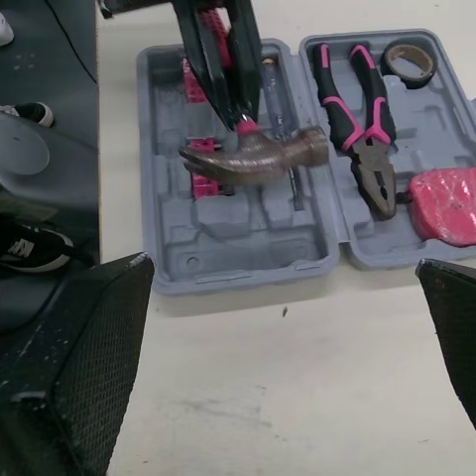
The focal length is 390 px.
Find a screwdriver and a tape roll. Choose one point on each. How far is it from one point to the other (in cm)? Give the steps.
Screwdriver: at (279, 110), depth ≈ 28.9 cm
Tape roll: at (409, 61), depth ≈ 32.2 cm
Gap across the image ≈ 12.3 cm
Depth gap = 32.2 − 28.9 = 3.3 cm
Straight-line distance = √(gap across the image² + depth gap²) = √(12.3² + 3.3²) = 12.7 cm
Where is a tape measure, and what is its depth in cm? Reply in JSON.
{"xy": [457, 203], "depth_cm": 25.6}
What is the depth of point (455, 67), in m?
0.335
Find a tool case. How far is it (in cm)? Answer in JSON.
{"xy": [230, 254], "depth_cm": 25.2}
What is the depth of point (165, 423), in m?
0.222
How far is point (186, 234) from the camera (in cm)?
25.1
